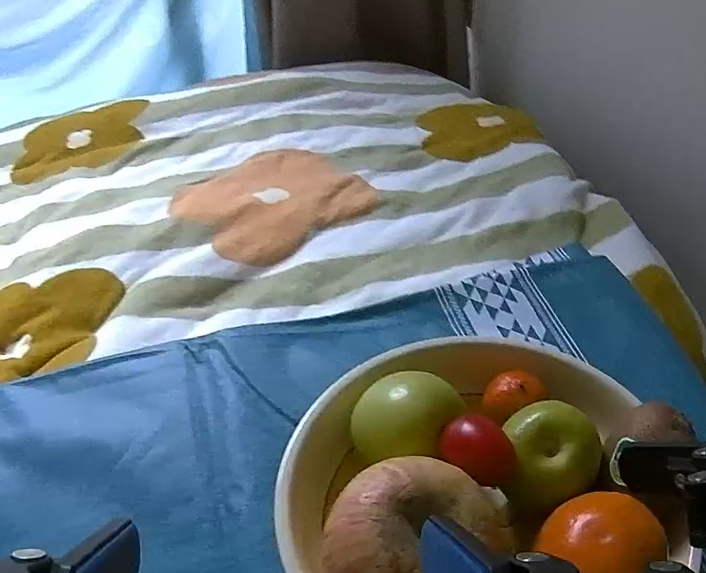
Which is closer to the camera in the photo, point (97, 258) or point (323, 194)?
point (97, 258)

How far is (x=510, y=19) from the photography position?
124.5 centimetres

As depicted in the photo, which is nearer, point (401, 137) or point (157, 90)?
point (401, 137)

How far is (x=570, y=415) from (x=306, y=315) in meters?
0.47

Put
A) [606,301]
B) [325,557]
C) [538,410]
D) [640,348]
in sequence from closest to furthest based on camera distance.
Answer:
[325,557]
[538,410]
[640,348]
[606,301]

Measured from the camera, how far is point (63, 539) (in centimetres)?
26.8

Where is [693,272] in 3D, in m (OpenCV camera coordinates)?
(0.578, -0.046, 0.925)

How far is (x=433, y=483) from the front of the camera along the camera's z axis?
22.3cm

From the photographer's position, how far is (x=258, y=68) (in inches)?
59.13

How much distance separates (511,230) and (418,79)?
2.009 ft

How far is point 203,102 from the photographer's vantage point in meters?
1.14

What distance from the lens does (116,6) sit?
1.34 meters

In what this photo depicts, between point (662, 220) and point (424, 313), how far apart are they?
770 millimetres

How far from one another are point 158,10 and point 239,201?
0.84 meters

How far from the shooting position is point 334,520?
218 millimetres

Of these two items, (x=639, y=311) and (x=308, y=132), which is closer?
(x=639, y=311)

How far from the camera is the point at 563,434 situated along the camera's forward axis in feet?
0.85

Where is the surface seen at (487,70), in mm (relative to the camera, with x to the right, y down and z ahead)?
(332, -532, 1403)

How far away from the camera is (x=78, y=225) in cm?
84.5

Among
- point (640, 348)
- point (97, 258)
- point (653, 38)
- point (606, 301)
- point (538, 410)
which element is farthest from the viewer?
point (653, 38)

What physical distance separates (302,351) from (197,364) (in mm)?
66

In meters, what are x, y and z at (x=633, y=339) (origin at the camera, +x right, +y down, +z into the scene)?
(0.186, 0.029, 0.374)

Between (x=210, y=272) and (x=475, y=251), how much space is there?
335 mm
